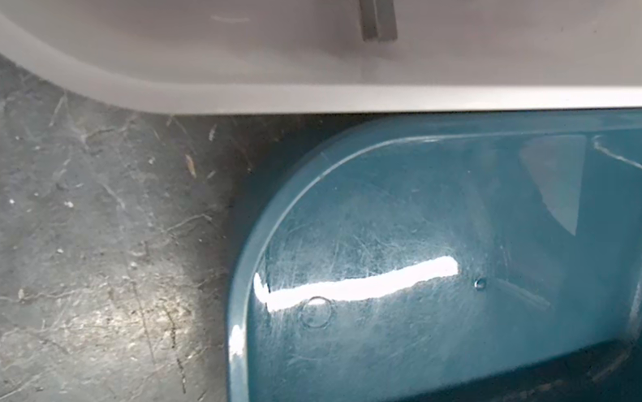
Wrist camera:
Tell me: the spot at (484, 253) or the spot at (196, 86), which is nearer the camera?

The spot at (196, 86)

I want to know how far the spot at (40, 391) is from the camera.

19.5 cm

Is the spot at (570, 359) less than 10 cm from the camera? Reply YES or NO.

NO

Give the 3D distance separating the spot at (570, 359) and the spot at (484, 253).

9.2 cm

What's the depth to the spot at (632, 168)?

25.1 cm

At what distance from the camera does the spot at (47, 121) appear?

17.7 cm

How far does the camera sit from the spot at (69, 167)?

18.1 cm

